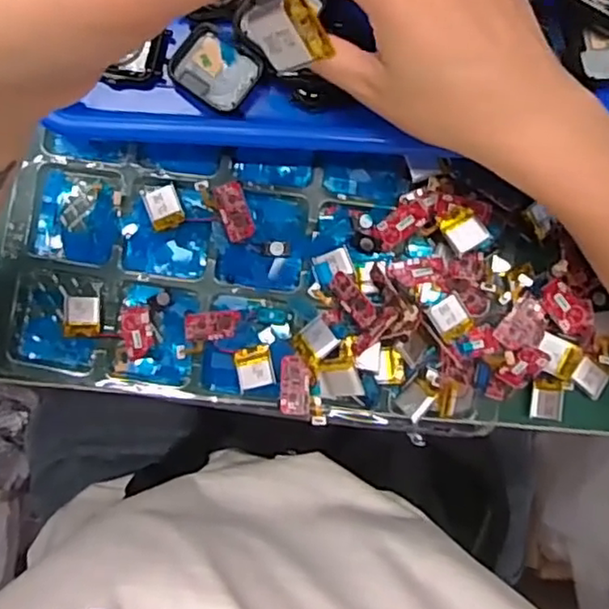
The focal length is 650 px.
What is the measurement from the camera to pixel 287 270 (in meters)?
0.34

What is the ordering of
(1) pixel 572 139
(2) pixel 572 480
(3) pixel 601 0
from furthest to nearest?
(2) pixel 572 480 > (3) pixel 601 0 > (1) pixel 572 139

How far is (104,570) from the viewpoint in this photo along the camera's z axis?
272 mm

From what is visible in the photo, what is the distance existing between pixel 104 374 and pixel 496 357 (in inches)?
7.83

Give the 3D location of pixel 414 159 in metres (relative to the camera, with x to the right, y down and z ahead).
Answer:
(0.056, -0.076, 0.332)

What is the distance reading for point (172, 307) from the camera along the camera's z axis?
34.0cm

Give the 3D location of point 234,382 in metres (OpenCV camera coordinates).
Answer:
(-0.037, 0.039, 0.339)

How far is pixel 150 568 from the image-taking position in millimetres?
272

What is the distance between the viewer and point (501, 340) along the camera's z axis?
335mm

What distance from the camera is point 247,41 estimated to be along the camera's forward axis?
12.26 inches

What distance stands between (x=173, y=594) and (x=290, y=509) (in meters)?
0.11

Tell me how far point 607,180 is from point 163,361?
227 millimetres

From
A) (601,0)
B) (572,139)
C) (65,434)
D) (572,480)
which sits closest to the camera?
(572,139)

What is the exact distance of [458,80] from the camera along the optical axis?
0.836 ft

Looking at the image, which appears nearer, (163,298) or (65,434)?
(163,298)

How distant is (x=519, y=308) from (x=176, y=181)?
0.19m

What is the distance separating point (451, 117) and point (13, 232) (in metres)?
0.22

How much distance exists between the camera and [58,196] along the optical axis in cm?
33.4

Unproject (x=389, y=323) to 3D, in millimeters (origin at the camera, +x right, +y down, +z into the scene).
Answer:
(41, 8, 322)

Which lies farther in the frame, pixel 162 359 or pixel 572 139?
pixel 162 359

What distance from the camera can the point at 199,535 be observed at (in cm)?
31.7

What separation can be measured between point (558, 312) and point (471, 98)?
13.1 centimetres

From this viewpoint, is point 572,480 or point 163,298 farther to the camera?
point 572,480
